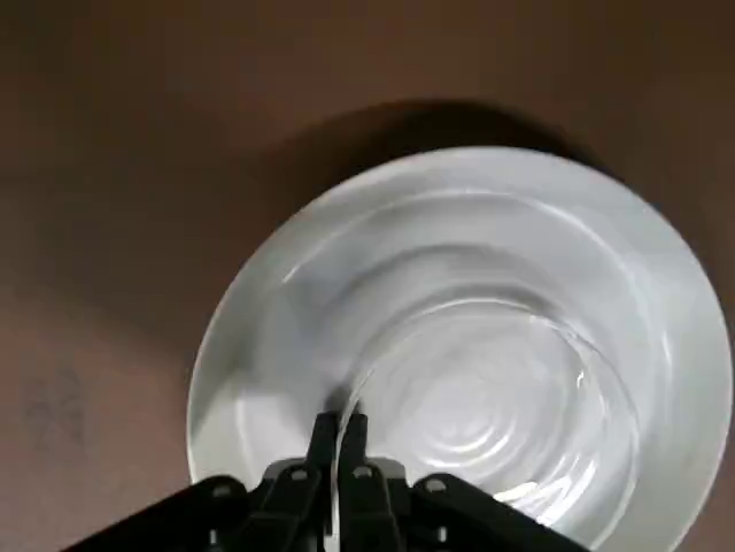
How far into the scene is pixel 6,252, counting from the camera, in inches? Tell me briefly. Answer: The range from the camera to pixel 6,252 is 5.5 inches.
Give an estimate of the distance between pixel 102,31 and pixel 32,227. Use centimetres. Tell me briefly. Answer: The distance separating pixel 102,31 and pixel 32,227 is roughly 6.4 centimetres.
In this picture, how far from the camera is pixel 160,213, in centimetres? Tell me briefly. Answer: Measured from the camera, pixel 160,213 is 14.2 centimetres away.
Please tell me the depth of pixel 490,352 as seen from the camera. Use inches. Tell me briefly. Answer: The range from the camera to pixel 490,352 is 6.3 inches.
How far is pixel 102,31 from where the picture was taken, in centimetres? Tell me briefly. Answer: Looking through the camera, pixel 102,31 is about 13.1 centimetres away.
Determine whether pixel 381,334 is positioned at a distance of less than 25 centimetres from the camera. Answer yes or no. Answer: Yes.
